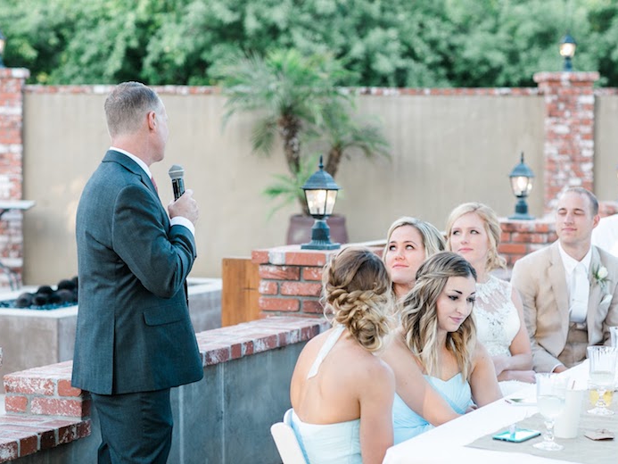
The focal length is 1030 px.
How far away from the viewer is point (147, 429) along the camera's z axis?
289 cm

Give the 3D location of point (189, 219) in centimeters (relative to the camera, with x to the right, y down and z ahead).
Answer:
(-35, -4, 300)

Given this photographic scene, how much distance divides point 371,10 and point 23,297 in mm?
9087

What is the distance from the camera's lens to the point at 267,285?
4760mm

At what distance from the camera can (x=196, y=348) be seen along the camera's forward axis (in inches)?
120

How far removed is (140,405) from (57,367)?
65 centimetres

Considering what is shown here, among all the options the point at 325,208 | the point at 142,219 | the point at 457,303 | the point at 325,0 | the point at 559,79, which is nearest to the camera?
the point at 142,219

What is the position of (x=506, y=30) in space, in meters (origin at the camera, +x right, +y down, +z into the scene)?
(2.93, -2.99, 15.29)

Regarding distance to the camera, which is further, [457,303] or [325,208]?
[325,208]

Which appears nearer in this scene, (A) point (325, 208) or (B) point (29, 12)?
(A) point (325, 208)

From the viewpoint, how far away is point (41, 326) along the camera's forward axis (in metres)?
6.15

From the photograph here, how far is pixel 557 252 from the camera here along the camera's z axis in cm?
466

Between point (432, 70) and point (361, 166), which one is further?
point (432, 70)

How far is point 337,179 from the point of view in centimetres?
1146

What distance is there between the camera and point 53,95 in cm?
1144

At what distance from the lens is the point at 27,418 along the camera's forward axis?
325cm

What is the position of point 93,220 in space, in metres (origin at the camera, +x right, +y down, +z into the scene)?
(-0.60, -0.03, 2.87)

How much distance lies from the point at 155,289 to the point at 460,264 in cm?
107

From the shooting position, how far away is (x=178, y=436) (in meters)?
3.66

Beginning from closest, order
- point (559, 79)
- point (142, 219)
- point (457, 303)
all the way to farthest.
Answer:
point (142, 219)
point (457, 303)
point (559, 79)

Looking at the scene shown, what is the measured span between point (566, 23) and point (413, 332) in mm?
12827

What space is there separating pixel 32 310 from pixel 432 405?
3757 millimetres

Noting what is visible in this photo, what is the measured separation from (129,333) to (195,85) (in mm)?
12177
